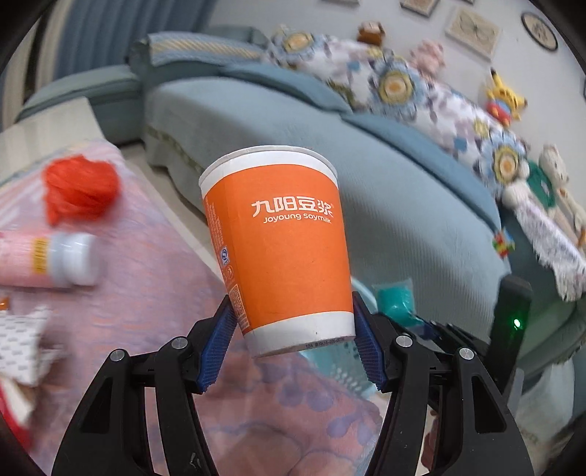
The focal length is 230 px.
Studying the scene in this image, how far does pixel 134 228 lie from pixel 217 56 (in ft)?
3.596

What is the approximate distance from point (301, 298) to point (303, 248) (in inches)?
0.79

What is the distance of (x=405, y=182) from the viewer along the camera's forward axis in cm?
47.4

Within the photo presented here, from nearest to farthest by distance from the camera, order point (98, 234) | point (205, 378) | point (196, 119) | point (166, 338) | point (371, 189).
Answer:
point (205, 378), point (166, 338), point (98, 234), point (371, 189), point (196, 119)

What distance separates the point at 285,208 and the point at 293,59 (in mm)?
1152

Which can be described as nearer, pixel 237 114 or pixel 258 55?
pixel 237 114

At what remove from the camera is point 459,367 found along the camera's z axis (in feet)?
0.171

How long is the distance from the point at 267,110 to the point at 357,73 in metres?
0.557

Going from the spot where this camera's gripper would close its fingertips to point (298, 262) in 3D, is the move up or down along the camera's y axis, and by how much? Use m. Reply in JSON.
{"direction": "up", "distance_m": 0.027}

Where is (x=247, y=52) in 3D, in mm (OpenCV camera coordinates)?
(-252, -1042, 896)

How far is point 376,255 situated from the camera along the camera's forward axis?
0.427 m

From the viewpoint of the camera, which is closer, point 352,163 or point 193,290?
point 193,290

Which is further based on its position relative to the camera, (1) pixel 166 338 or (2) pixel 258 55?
(2) pixel 258 55

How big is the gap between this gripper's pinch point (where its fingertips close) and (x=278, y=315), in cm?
4.6

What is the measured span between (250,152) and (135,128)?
49.64 inches

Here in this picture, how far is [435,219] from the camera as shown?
41.1 centimetres

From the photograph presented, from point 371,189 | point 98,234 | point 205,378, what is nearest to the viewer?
point 205,378

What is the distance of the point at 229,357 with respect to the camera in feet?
0.441

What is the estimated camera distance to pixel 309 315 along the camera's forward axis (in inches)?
3.35

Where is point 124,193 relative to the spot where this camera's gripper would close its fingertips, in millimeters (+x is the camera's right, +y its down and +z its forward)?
(-191, -91, 70)

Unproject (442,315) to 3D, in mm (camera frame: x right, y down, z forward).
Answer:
(313, 152, 378)

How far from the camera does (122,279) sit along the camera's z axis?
14.0 centimetres

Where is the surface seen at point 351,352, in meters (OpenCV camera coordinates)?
(0.127, 0.238, 0.437)

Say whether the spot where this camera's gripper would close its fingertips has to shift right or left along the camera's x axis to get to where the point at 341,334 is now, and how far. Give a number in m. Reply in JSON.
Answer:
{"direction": "right", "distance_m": 0.021}

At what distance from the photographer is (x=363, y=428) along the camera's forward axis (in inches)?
4.73

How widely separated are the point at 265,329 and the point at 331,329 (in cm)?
2.7

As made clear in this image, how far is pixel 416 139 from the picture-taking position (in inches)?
24.93
